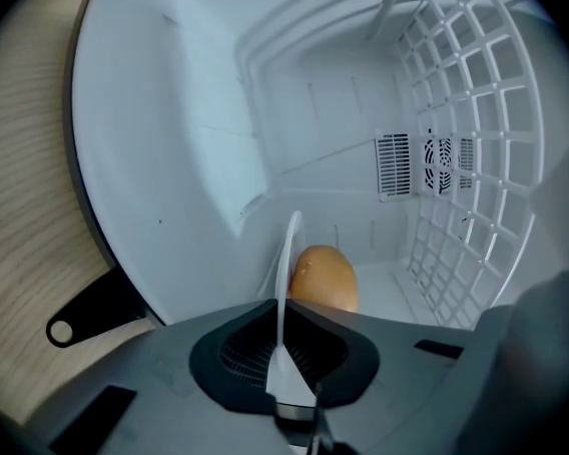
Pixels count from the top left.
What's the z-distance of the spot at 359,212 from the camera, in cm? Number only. 21.9
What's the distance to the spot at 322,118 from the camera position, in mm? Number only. 169
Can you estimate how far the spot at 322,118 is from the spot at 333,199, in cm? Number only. 11.2
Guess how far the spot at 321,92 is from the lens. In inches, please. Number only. 6.0
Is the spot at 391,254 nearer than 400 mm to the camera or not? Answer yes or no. yes
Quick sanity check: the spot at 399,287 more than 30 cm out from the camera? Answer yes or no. no
